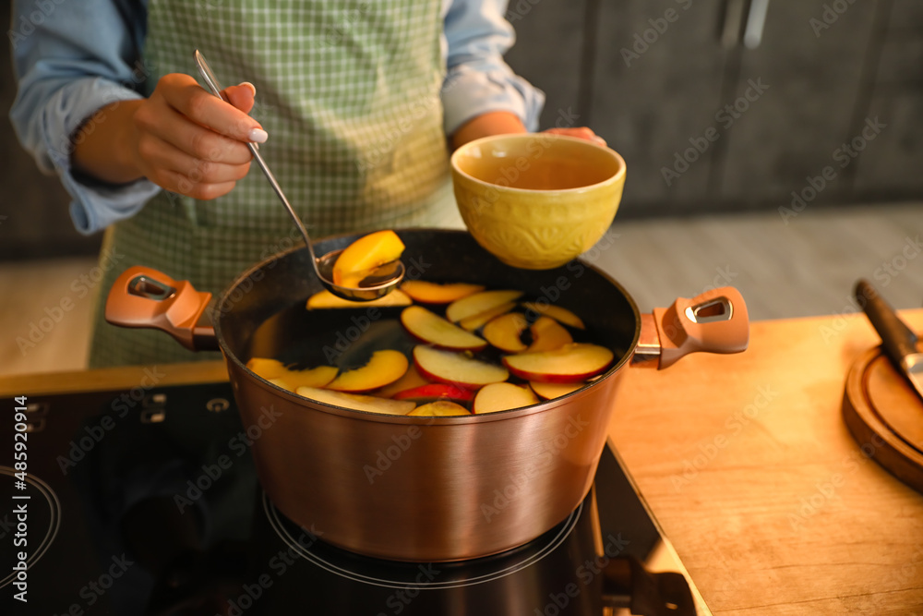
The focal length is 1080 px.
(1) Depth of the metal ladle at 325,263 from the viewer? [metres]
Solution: 0.782 m
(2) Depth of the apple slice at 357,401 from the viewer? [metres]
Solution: 0.675 m
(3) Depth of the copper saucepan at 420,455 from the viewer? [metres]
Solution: 0.595 m
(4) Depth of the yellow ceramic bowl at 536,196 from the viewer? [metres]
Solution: 0.681 m
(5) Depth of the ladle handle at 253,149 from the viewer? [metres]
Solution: 0.698 m
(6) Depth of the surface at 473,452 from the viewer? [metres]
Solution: 0.598 m
